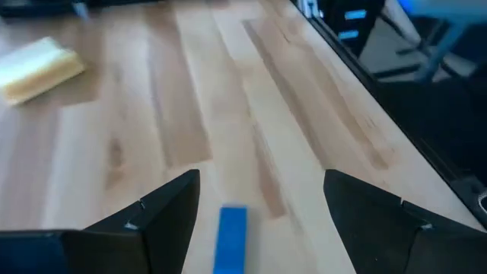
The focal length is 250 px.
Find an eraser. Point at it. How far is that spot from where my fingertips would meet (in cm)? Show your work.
Where the fingertips would meet: pixel (268, 182), depth ≈ 11.0 cm
Eraser: pixel (230, 236), depth ≈ 17.3 cm
Forward = object depth − fingertip depth = 17.3 − 11.0 = 6.3 cm
Right of the fingertips ≈ -2.0 cm
Down from the fingertips ≈ 4.9 cm
Total distance = √(forward² + right² + down²) = √(6.3² + (-2.0)² + 4.9²) = 8.2 cm
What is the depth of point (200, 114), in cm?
25.0
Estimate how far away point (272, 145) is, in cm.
22.9
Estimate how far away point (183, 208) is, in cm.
8.2
